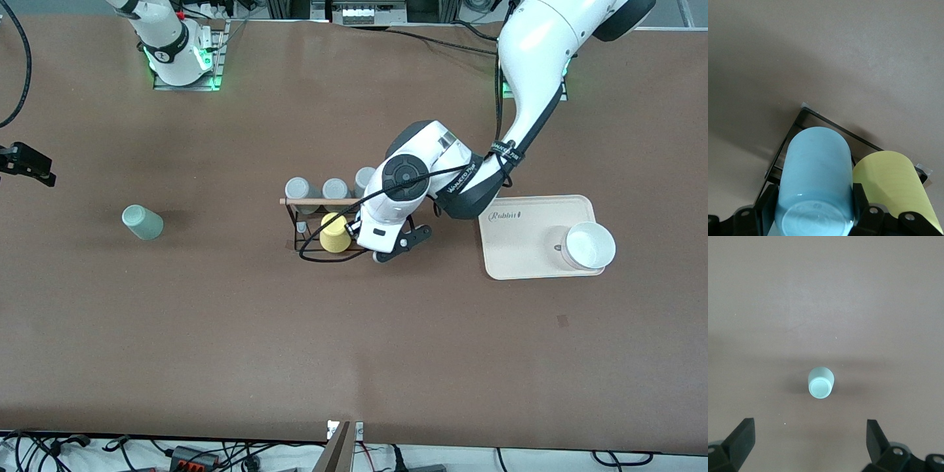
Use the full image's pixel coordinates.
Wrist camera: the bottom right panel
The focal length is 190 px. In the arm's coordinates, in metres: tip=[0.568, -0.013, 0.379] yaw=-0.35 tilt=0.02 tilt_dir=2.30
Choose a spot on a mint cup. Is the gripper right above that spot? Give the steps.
Mint cup: pixel (820, 382)
Going straight down, the gripper lands at: (822, 361)
Error right in the picture ≈ -0.003 m
Error up in the picture ≈ -0.042 m
Picture right, in the arm's axes = (cos(yaw), sin(yaw)) = (cos(-0.35), sin(-0.35)) = (0.939, -0.343)
Picture up, in the arm's axes = (-sin(yaw), cos(yaw)) = (0.343, 0.939)
Move = error right × picture right + error up × picture up = -0.003 × (0.939, -0.343) + (-0.042) × (0.343, 0.939) = (-0.017, -0.038) m
Target = tip + move = (0.568, -0.013) + (-0.017, -0.038) = (0.551, -0.051) m
Distance to move = √((-0.017)² + (-0.038)²) = 0.042 m
Lined up (within 0.02 m)? 0.042 ≥ 0.02, so no
